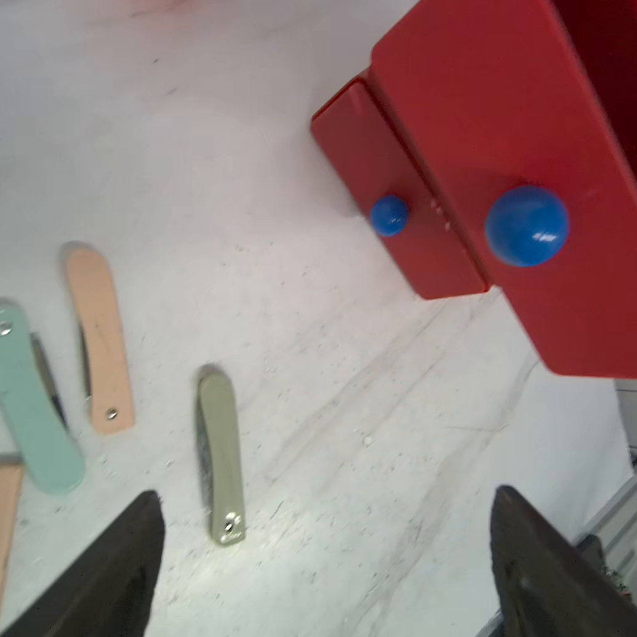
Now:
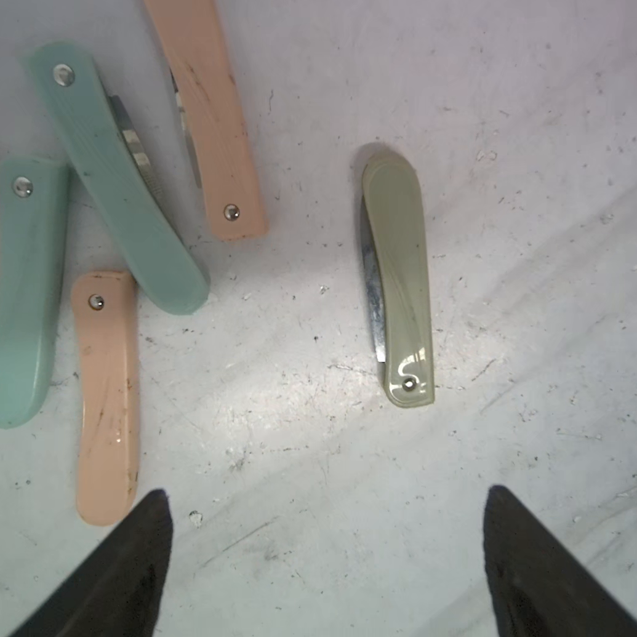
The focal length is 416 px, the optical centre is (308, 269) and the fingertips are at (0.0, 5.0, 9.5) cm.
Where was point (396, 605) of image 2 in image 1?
out of view
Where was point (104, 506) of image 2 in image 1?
out of view
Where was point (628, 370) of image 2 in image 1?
[360, 497]
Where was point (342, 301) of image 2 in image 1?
[182, 470]
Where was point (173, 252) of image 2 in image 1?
[62, 445]
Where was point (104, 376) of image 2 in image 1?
out of view
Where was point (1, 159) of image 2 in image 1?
out of view
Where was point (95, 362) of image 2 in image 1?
out of view
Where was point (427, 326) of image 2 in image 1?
[239, 482]
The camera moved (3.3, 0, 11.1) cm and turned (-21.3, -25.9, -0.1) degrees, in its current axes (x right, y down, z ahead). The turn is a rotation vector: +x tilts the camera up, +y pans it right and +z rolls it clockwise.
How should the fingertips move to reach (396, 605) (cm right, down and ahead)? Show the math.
In image 1: out of view, so can't triangulate
Depth ≈ 20.5 cm
Right of the camera ≈ 4.3 cm
Down from the camera ≈ 15.6 cm
Offset = (right, down, depth) − fingertips = (4.3, 15.6, 20.5) − (0.0, 5.0, 9.5) = (4.3, 10.6, 11.0) cm
Is that point where the fingertips would close? no
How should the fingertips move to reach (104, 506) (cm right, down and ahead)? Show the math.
In image 1: out of view, so can't triangulate
Depth ≈ 16.6 cm
Right of the camera ≈ -8.2 cm
Down from the camera ≈ 8.9 cm
Offset = (right, down, depth) − fingertips = (-8.2, 8.9, 16.6) − (0.0, 5.0, 9.5) = (-8.2, 3.9, 7.1) cm
Is that point where the fingertips would close? no
